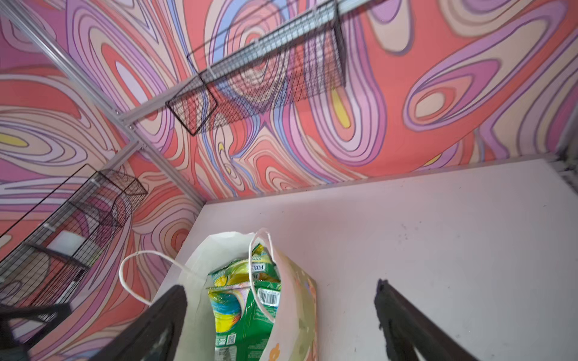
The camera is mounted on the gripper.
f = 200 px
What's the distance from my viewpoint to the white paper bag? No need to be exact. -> about 27 centimeters
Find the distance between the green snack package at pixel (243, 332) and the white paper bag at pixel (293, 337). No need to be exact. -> about 7 centimeters
